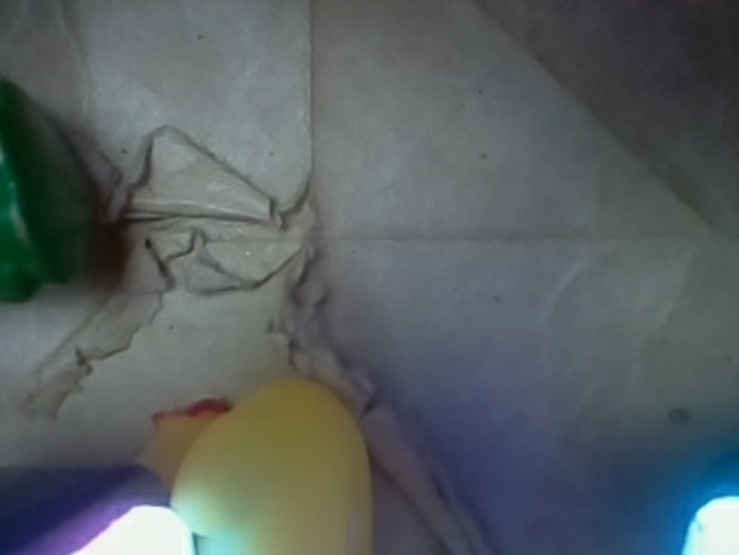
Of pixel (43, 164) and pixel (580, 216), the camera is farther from pixel (580, 216).
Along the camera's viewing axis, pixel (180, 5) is 3 inches out.
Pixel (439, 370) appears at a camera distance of 4 inches.
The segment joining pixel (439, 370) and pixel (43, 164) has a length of 2 inches.
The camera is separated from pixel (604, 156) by 4 inches.
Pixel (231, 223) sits 4 inches from the camera.
